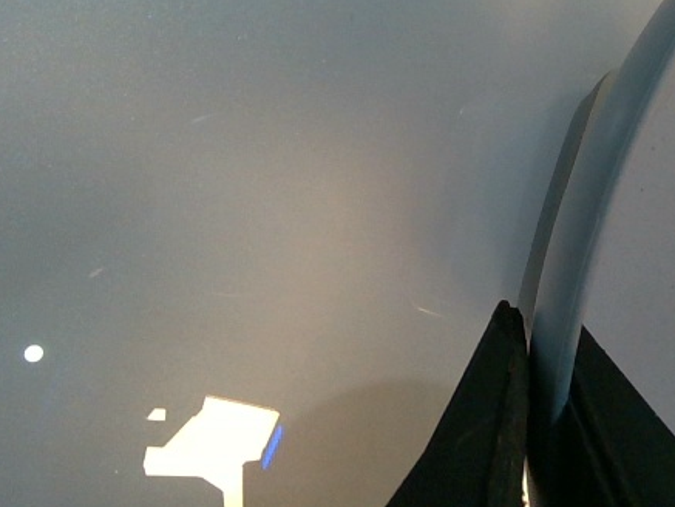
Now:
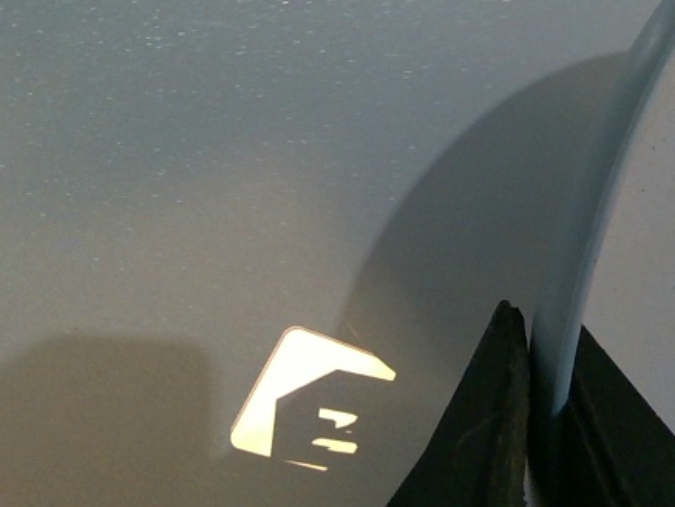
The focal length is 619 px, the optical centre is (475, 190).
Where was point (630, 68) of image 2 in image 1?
moved
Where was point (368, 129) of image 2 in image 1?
out of view
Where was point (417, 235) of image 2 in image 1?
out of view
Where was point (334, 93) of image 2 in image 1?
out of view
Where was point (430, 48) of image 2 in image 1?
out of view
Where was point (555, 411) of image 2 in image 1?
on the gripper
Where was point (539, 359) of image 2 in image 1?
on the gripper
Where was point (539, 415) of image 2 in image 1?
on the gripper
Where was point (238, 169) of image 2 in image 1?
out of view
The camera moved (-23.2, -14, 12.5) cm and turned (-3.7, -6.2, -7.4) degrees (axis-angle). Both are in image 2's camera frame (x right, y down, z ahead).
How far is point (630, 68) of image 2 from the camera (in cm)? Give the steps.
Same point in image 1: it moved, so can't triangulate
Estimated depth ≈ 8.4 cm
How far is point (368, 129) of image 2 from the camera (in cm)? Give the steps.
Same point in image 1: out of view, so can't triangulate
Estimated depth ≈ 14.7 cm
